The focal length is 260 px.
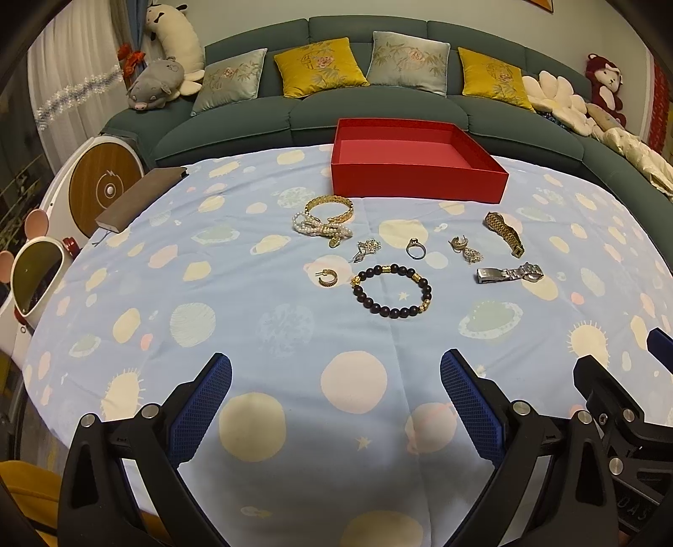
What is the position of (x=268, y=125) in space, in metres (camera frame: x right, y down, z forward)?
(-0.273, -0.616, 0.861)

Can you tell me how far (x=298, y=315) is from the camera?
214mm

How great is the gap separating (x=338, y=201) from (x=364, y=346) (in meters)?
0.202

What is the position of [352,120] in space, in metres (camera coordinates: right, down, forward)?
(0.028, -0.318, 0.442)

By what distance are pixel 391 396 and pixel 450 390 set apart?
0.075 meters

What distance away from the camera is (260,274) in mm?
248

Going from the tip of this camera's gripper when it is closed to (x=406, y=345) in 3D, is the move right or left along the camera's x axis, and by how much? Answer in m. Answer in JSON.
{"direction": "right", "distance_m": 0.052}

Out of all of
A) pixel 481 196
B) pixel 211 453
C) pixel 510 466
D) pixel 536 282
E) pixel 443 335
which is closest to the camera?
pixel 510 466

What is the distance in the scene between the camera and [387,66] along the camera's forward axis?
3.139ft

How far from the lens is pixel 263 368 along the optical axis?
18.4cm

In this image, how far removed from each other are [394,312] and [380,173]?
0.594 ft

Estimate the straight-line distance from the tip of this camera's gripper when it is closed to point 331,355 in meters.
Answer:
0.062

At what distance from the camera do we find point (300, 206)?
0.323 metres

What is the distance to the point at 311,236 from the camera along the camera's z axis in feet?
0.925

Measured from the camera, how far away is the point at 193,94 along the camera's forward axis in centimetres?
103.8

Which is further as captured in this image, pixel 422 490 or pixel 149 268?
pixel 149 268

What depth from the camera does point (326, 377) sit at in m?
0.178

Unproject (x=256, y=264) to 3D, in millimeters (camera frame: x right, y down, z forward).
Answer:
(-83, -19, 259)

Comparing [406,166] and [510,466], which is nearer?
[510,466]

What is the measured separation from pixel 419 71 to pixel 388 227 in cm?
122.0

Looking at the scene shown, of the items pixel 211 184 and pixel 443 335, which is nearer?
pixel 443 335

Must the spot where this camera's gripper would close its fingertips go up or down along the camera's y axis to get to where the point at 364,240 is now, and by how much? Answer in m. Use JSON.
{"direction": "up", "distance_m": 0.080}

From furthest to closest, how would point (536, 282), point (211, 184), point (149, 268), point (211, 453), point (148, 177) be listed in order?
point (148, 177)
point (211, 184)
point (149, 268)
point (536, 282)
point (211, 453)

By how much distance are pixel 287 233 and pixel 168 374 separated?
19.4 centimetres

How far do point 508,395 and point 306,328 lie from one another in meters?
0.168

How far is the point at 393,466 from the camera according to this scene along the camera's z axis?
0.432 feet

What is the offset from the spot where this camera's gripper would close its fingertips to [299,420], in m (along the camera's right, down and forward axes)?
(-0.026, 0.058, 0.026)
